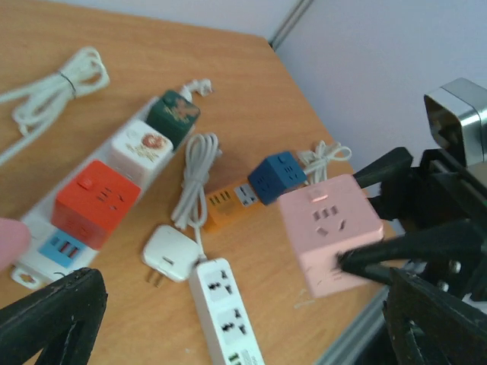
### Suppose someone rolled the blue cube located at [277, 176] directly at the white plug. Would it head toward the left or right of the photo?
Left.

### If a cursor moved straight across the picture from right to left, would it pass the white plug before the blue cube located at [277, 176]?
No.

### Which is nearer to bumping into the bottom border of the picture: the blue cube located at [277, 176] or the white plug?
The white plug.

### If rows were numbered upward starting from the bottom edge, which of the blue cube located at [277, 176] or the white plug would be in a lower-numbered row?
The white plug.

